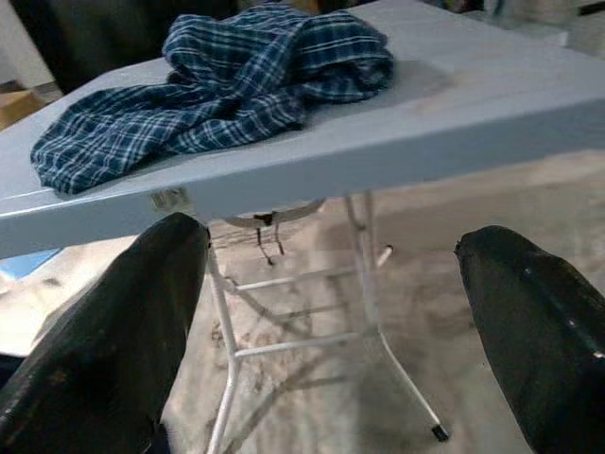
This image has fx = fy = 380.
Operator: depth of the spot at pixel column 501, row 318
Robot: 8.0 centimetres
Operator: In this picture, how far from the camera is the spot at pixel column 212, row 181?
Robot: 29.1 centimetres
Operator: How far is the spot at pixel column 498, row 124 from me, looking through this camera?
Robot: 27.7 centimetres
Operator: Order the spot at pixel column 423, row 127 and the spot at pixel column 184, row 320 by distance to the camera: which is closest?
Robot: the spot at pixel column 184, row 320
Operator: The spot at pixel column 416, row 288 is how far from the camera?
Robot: 108.7 centimetres
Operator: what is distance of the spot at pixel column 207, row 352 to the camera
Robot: 106.4 centimetres
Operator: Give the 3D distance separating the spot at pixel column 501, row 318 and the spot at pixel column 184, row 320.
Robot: 6.8 centimetres
